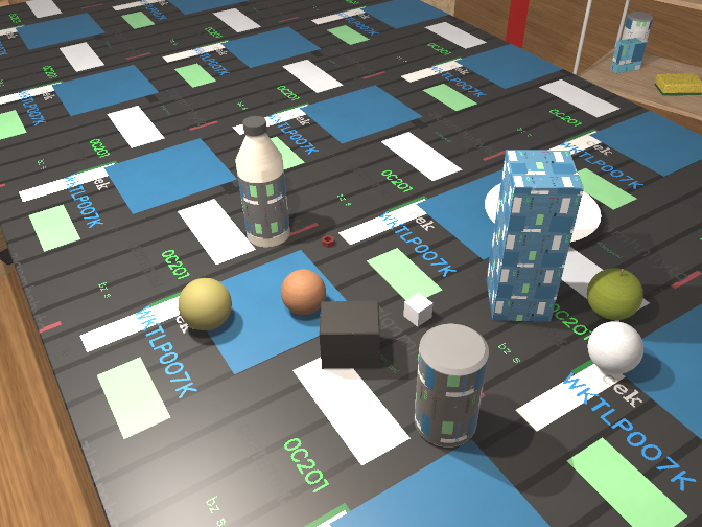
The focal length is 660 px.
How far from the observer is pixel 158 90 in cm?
133.1

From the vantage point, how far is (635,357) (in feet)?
2.380

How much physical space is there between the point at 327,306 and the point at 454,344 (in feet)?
0.602

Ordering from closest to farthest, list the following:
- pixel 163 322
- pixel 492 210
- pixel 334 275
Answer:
pixel 163 322, pixel 334 275, pixel 492 210

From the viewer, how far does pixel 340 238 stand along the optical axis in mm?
957

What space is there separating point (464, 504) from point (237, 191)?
61.0 centimetres

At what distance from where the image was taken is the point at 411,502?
64.5 centimetres

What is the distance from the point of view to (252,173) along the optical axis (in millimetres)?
866

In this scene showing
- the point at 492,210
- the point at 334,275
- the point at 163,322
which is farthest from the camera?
the point at 492,210

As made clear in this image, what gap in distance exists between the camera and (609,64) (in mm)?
1868

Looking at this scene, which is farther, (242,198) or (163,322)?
(242,198)

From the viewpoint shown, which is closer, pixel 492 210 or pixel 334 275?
pixel 334 275

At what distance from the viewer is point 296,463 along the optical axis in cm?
67.9

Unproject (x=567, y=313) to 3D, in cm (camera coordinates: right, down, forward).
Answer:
(27.2, 6.2, 83.5)

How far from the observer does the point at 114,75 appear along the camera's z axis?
1387mm

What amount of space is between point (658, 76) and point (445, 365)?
145.3 cm

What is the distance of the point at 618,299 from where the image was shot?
0.786 meters

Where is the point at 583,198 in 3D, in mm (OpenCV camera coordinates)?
(349, -98, 998)

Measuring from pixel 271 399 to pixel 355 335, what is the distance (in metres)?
0.119

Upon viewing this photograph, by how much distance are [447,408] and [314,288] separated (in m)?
0.241

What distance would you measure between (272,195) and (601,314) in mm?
446

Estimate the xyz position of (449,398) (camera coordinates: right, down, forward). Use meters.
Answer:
(0.094, 0.129, 0.635)
